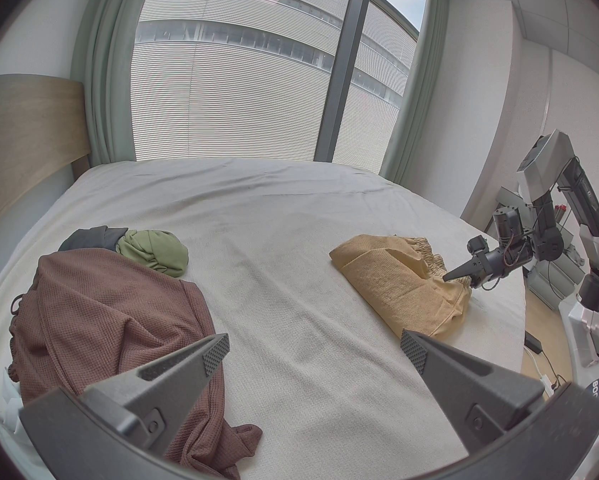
Compare the depth of the point at (308, 339) and the point at (352, 407). Which is farther? Answer: The point at (308, 339).
Tell me how far into the scene the point at (411, 386) sits, measured from the camera. Answer: 16.9 cm.
What's the camera's distance to the point at (233, 379)? Answer: 16.5 cm.
Measure the straight-line distance from the point at (233, 379) to the point at (346, 347). Answer: 14.4 cm.
